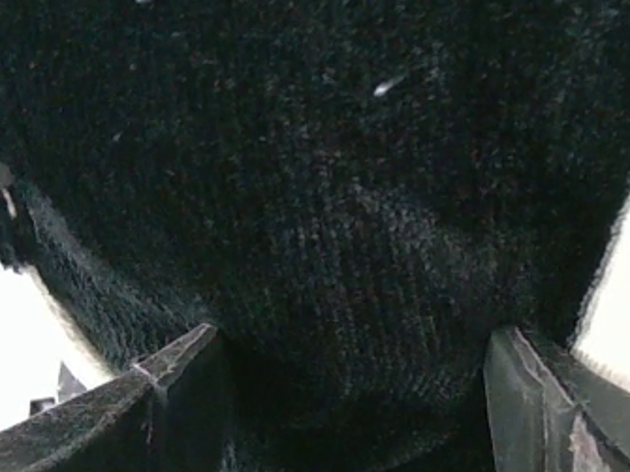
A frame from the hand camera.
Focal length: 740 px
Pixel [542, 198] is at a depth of 0.132 m.
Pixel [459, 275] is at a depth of 0.135 m.
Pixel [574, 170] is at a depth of 0.130 m.
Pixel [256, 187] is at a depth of 0.139 m.
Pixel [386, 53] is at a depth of 0.127 m.
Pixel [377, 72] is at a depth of 0.129 m.
